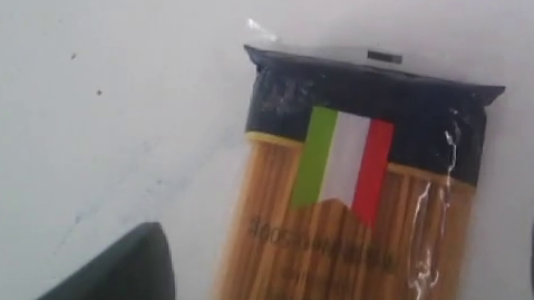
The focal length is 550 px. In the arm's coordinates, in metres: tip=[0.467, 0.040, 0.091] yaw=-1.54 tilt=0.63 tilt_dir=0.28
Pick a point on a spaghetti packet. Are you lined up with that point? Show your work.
Spaghetti packet: at (337, 286)
Going straight down, the gripper lands at: (373, 262)
Offset right in the image ≈ -0.012 m
Offset up in the image ≈ -0.008 m
Image right, in the arm's axes = (cos(yaw), sin(yaw)) = (cos(-1.54), sin(-1.54)) = (0.031, -1.000)
Image up, in the arm's axes = (-sin(yaw), cos(yaw)) = (1.000, 0.031)
Move = offset right × image right + offset up × image up = -0.012 × (0.031, -1.000) + (-0.008) × (1.000, 0.031) = (-0.008, 0.012) m
Goal = tip + move = (0.467, 0.040) + (-0.008, 0.012) = (0.459, 0.052) m
Length of the move = √((-0.008)² + 0.012²) = 0.014 m
Lined up (within 0.02 m)? 0.014 < 0.02, so yes
